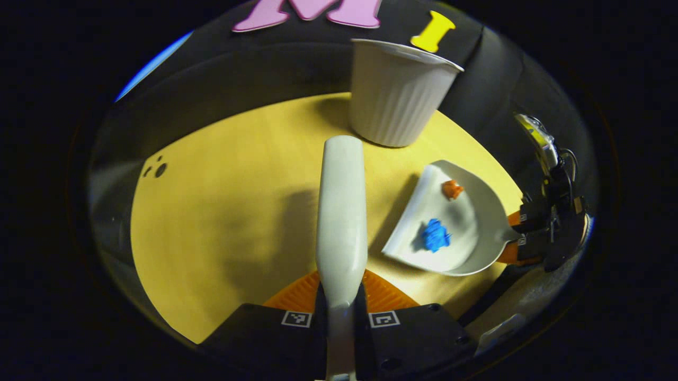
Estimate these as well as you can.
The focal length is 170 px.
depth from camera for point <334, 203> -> 11.5cm
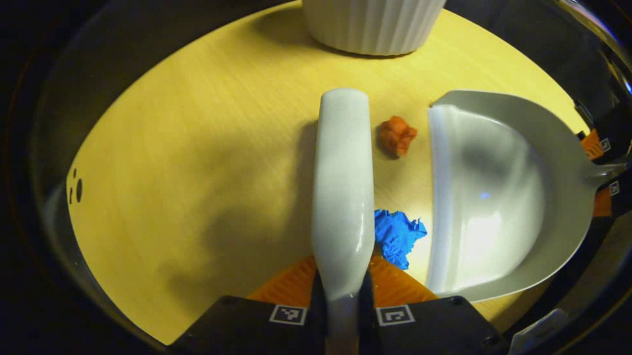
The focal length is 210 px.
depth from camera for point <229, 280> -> 16.1cm
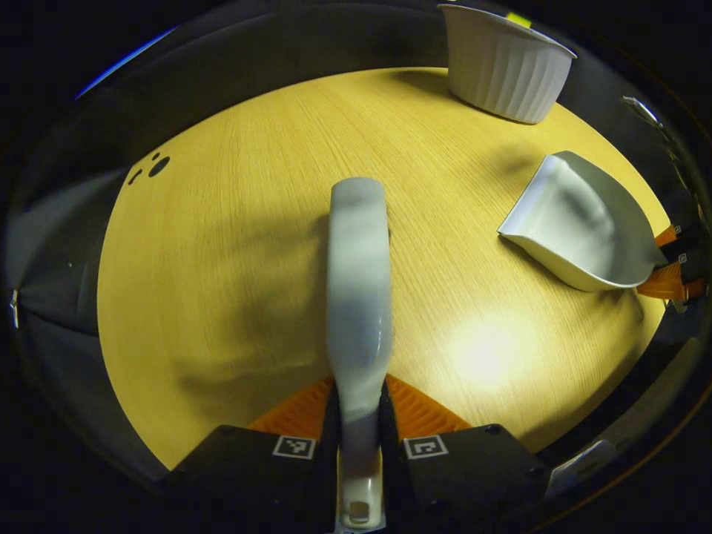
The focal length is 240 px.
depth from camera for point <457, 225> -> 20.0cm
